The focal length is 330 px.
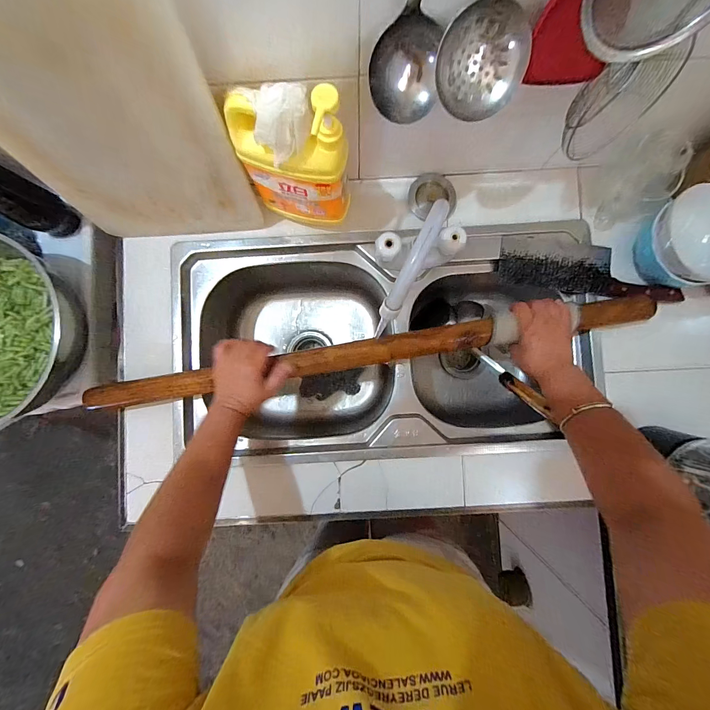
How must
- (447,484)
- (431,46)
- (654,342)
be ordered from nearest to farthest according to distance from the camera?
(431,46) → (447,484) → (654,342)

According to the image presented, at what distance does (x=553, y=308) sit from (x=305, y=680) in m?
0.534

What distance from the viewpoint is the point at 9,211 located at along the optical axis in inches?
20.61

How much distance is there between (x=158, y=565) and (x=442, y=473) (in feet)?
1.373

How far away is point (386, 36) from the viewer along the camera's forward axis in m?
0.327

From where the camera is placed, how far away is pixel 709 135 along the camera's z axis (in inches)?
19.14

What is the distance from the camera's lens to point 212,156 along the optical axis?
0.431 meters

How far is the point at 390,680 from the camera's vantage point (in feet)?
0.744

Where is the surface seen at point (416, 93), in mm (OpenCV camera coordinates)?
(69, -294, 366)

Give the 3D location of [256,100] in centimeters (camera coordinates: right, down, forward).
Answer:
(-10.8, -27.9, 35.6)

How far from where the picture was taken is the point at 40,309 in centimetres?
56.6

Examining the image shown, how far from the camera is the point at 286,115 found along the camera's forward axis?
35.5 cm

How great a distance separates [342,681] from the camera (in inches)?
8.67

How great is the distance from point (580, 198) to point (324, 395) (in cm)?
62.1

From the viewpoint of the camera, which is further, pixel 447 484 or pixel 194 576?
pixel 447 484

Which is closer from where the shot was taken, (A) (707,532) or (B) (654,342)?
(A) (707,532)

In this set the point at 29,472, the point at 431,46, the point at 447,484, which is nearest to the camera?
the point at 431,46

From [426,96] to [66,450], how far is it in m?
1.887

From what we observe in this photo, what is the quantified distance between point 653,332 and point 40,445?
214.0 cm

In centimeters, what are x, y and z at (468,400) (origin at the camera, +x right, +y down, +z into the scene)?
(25.2, 10.1, 71.8)

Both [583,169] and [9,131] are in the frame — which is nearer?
[9,131]

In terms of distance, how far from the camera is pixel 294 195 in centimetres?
48.9

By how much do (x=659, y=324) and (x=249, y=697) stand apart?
88.2cm
